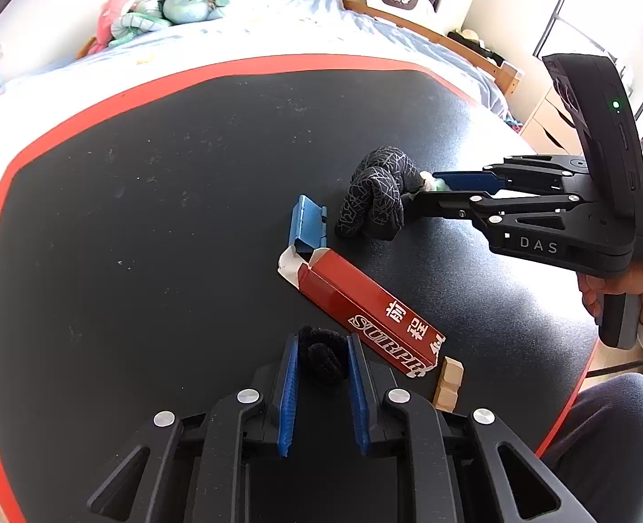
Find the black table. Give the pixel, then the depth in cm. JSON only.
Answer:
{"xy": [139, 241], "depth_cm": 14.3}

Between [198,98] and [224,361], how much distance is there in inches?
10.29

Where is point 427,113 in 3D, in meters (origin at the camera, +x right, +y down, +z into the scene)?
(0.128, -0.183, 0.286)

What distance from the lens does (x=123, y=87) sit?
0.260 m

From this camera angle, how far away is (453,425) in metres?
0.069

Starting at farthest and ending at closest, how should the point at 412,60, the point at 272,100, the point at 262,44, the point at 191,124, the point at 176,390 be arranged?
the point at 412,60 > the point at 262,44 > the point at 272,100 > the point at 191,124 > the point at 176,390

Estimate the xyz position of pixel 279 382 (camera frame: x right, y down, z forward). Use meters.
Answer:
(-0.014, 0.039, 0.083)

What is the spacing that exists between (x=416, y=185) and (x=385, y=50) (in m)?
0.798

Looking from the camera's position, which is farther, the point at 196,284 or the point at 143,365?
the point at 196,284

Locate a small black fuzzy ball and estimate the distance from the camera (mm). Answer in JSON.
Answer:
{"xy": [324, 359], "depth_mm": 113}

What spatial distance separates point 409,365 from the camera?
4.95 inches

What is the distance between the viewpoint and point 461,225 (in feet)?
0.628

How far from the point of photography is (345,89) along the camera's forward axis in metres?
0.280

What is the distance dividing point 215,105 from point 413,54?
0.823m

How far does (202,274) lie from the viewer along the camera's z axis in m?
0.140

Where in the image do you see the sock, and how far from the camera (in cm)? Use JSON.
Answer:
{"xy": [375, 193], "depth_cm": 13.8}

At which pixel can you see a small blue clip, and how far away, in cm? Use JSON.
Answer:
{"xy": [307, 221], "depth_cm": 15.2}

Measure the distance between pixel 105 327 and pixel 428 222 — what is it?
21.5cm

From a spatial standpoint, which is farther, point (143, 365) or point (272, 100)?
point (272, 100)

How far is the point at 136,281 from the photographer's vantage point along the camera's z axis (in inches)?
5.13

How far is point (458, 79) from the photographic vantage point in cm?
59.5

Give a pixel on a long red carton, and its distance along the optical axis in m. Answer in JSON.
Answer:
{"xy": [364, 317], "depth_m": 0.129}

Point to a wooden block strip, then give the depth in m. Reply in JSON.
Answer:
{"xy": [447, 383], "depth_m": 0.125}
